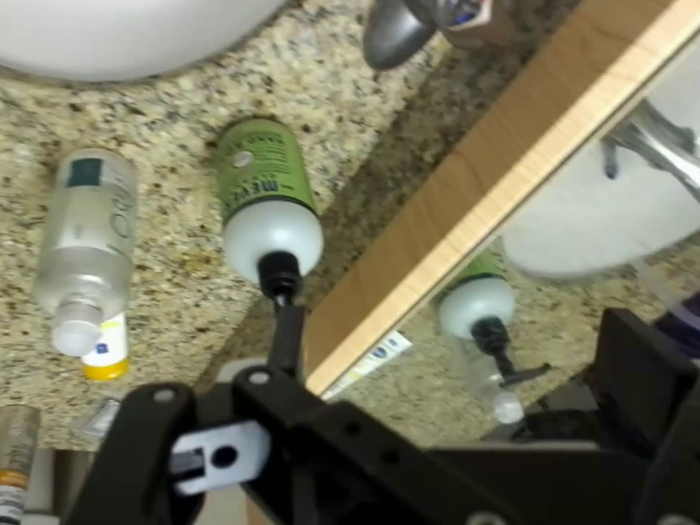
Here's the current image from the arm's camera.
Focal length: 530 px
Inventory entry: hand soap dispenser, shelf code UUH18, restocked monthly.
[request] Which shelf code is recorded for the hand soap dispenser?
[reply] UUH18
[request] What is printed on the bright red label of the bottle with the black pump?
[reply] The label is green, not red.
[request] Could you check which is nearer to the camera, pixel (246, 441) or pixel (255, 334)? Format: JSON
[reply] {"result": "pixel (246, 441)"}
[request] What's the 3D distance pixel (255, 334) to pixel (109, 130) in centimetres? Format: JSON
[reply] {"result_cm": 26.5}
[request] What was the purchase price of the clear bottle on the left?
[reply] The photo does not allow me to tell what the bottle cost.
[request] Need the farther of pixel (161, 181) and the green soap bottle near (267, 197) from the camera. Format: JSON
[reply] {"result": "pixel (161, 181)"}
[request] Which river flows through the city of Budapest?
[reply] The Danube
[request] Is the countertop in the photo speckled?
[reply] Yes, the countertop has a speckled surface.
